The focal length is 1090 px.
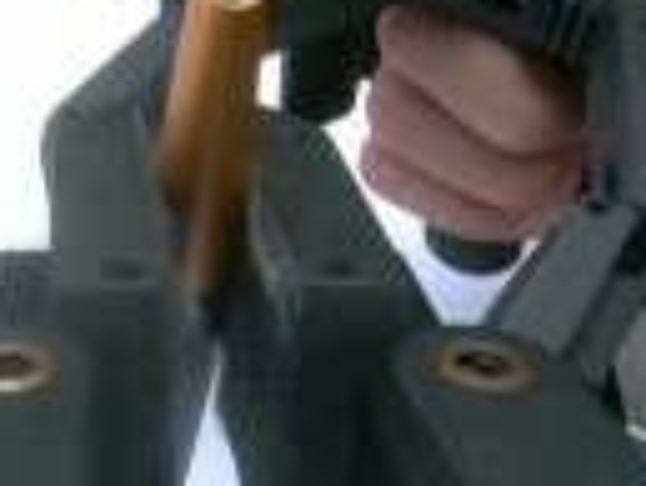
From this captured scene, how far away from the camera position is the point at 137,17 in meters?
0.497

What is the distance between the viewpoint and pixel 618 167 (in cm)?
16.3

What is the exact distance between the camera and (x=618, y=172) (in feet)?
0.534

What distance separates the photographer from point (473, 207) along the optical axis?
24.7 centimetres

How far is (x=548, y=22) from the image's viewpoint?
193mm

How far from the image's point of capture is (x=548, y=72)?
0.214 m

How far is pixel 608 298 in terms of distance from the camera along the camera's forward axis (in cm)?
15.2
